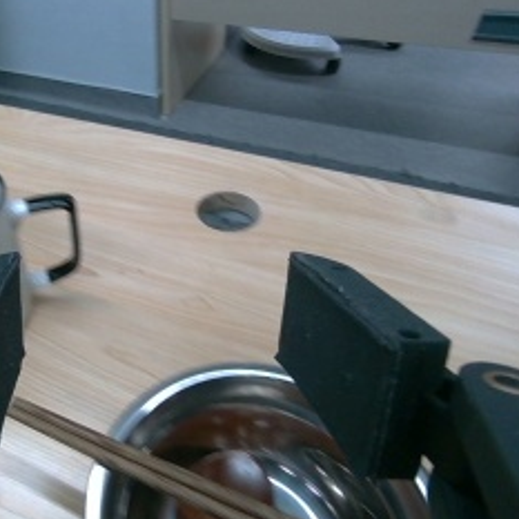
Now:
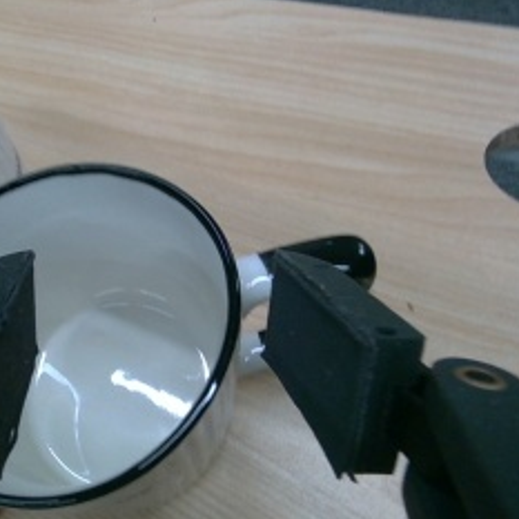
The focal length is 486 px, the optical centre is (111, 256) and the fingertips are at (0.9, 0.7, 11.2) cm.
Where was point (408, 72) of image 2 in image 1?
[170, 165]
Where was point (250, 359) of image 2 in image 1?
[39, 283]
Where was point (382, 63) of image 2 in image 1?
[157, 160]
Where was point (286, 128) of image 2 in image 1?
[97, 188]
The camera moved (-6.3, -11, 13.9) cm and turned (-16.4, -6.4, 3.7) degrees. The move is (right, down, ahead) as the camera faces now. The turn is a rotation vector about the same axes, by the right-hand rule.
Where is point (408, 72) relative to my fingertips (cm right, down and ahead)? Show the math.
In image 1: (170, 165)
Lens distortion: small
With the camera's turn undone = (170, 165) rotated by (16.4, 6.4, -3.7) degrees = (224, -2)
Parallax in x = 224 - 408 = -184 px
Pixels from centre = 224 - 111 = 113 px
Depth = (focal length × move right - pixels from centre × move ahead) / parallax = (486 × (-6.3) - 113 × 13.9) / (-184) = (-3061.8 - 1570.7) / (-184) = -4632.5 / (-184) = 25.2 cm
Right of the camera ≈ 15.6 cm
Down from the camera ≈ -9.7 cm
Offset = (right, down, depth) - fingertips = (15.6, -9.7, 25.2) - (0.9, 0.7, 11.2) = (14.7, -10.4, 14.0) cm
Between the fingers? no
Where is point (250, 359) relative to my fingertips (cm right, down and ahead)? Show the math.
In image 1: (39, 283)
Lens distortion: small
With the camera's turn undone = (39, 283) rotated by (16.4, 6.4, -3.7) degrees = (90, 145)
Parallax in y = 145 - 359 = -214 px
Pixels from centre = 145 - 256 = -111 px
Depth = (focal length × move down - pixels from centre × move ahead) / parallax = (486 × (-11) - (-111) × 13.9) / (-214) = (-5346 - (-1542.9)) / (-214) = -3803.1 / (-214) = 17.8 cm
Right of the camera = (x - centre x) × depth / focal length = (250 - 111) × 17.8 / 486 = 5.1 cm
Down from the camera = (y - centre y) × depth / focal length = (359 - 256) × 17.8 / 486 = 3.8 cm
Offset = (right, down, depth) - fingertips = (5.1, 3.8, 17.8) - (0.9, 0.7, 11.2) = (4.2, 3.1, 6.6) cm
Between the fingers? no
